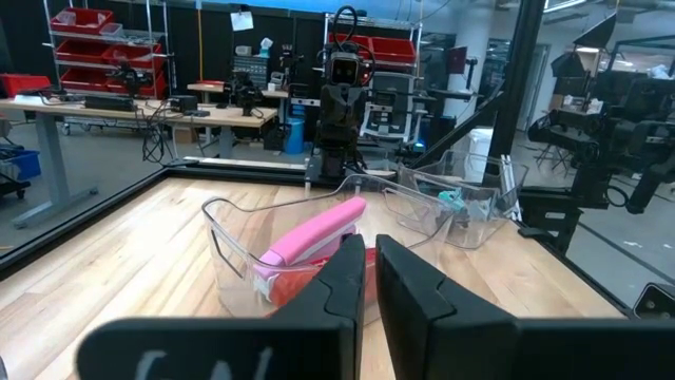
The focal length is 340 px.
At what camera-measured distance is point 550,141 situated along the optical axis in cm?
92.8

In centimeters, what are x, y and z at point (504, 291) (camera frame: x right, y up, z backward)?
(21.3, -12.8, -44.0)

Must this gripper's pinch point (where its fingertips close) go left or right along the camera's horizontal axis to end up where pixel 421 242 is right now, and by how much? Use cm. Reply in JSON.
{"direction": "right", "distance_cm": 12.2}

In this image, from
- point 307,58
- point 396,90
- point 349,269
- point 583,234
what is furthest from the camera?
point 307,58

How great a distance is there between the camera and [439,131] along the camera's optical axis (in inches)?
157.70

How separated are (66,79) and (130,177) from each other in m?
1.78

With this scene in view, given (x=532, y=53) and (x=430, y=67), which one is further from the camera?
(x=430, y=67)

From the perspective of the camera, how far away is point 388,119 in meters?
3.55

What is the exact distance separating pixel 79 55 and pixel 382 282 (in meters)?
5.01

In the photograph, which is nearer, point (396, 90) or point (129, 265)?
point (129, 265)

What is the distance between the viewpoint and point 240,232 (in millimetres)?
530

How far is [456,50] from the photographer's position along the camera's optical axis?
388.5cm

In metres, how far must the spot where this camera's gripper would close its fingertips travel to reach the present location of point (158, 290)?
0.36

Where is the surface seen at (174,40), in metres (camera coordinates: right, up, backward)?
(-2.123, 1.951, -4.336)

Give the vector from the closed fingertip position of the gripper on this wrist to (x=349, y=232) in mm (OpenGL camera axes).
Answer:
(2, -34, -348)

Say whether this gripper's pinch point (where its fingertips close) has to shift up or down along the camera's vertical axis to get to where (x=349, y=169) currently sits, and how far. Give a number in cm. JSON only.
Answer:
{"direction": "up", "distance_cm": 7.3}

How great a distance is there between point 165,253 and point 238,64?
180.23 inches

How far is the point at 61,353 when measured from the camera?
294mm

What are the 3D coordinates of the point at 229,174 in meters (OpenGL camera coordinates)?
(-0.248, 0.041, -0.762)

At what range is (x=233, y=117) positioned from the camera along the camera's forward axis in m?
2.06

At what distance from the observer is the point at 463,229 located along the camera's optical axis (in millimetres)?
555

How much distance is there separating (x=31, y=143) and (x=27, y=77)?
1.70 metres

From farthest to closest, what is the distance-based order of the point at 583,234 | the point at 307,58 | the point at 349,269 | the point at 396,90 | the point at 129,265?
the point at 307,58, the point at 396,90, the point at 583,234, the point at 129,265, the point at 349,269

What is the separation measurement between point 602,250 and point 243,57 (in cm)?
441.3

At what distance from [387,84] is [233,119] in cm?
207.3

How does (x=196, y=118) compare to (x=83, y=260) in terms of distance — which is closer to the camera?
(x=83, y=260)

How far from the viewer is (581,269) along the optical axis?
1.661 ft
